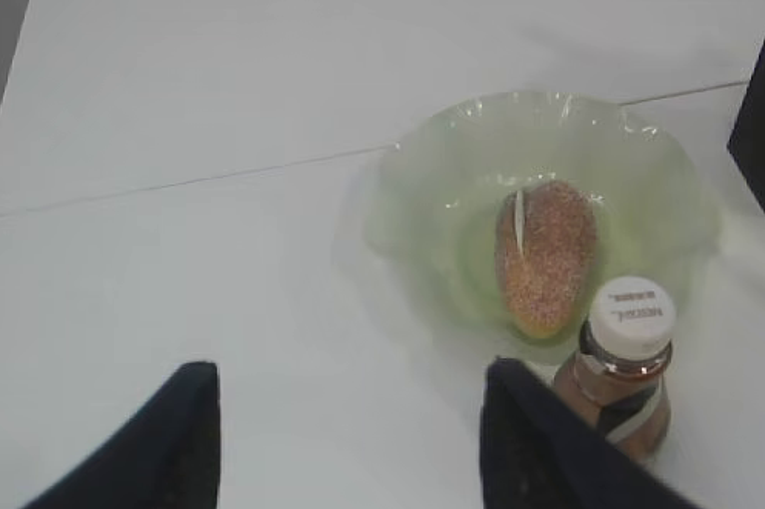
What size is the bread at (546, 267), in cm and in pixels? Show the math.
Real span ≈ 10.0 cm
Edges: (546, 183), (546, 337)
Span in pixels = 337 - 183 = 154 px
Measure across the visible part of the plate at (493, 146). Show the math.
Real span ≈ 20.5 cm
Edges: (401, 279), (686, 154)
Span in pixels = √((686 - 401)² + (279 - 154)²) = 311 px
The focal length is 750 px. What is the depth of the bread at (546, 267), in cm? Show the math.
Distance from the camera = focal length × real span / span in pixels = 750 × 10.0 / 154 = 48.7 cm
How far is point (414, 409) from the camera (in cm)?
46.9
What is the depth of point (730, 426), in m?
0.43
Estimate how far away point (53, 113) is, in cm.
71.8
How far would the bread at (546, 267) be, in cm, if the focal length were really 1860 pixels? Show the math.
Distance from the camera = focal length × real span / span in pixels = 1860 × 10.0 / 154 = 120.8 cm
